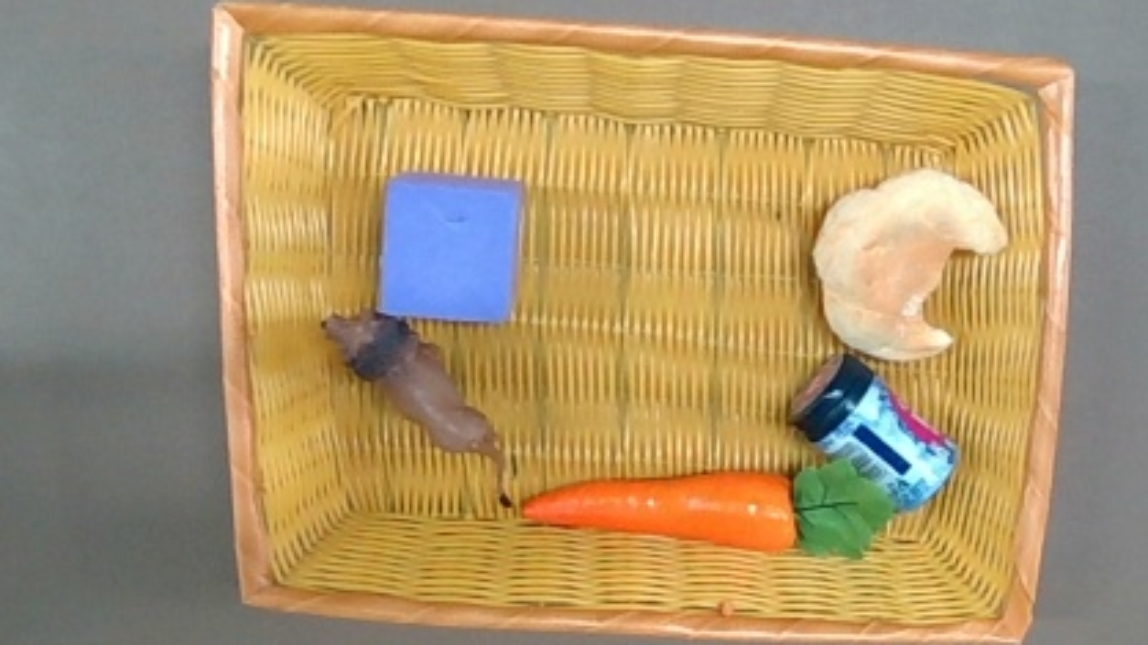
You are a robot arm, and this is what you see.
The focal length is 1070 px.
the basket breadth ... 38.9 centimeters.
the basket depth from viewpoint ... 53.8 centimeters.
